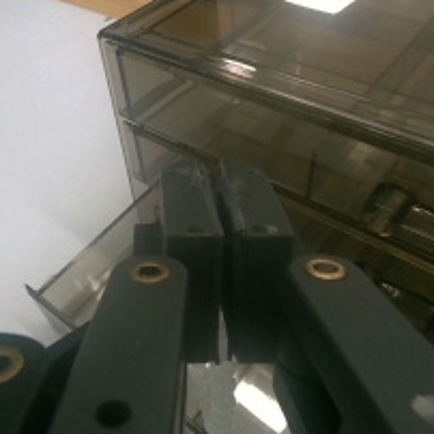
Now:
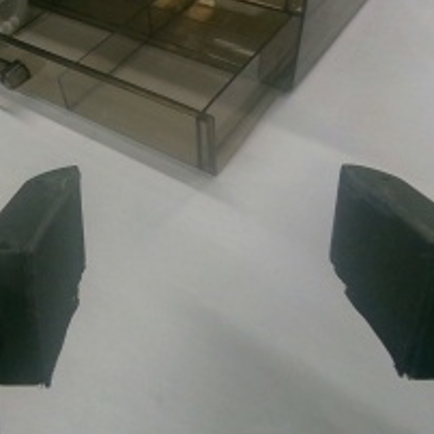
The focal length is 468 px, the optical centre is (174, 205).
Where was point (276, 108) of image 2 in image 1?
out of view
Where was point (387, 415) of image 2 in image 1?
out of view
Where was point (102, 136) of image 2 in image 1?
out of view
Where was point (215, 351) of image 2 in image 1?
out of view
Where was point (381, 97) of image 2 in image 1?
out of view
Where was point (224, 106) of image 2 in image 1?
out of view
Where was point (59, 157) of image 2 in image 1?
out of view
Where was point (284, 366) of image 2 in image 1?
out of view
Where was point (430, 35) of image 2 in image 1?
out of view
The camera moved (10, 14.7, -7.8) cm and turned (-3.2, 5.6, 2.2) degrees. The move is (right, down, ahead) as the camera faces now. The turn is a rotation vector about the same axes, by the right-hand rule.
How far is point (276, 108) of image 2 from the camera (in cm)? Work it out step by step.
Match in image 1: out of view, so can't triangulate
Estimated depth ≈ 21.2 cm
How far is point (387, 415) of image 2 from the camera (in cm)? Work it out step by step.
Match in image 1: out of view, so can't triangulate
Estimated depth ≈ 12.8 cm
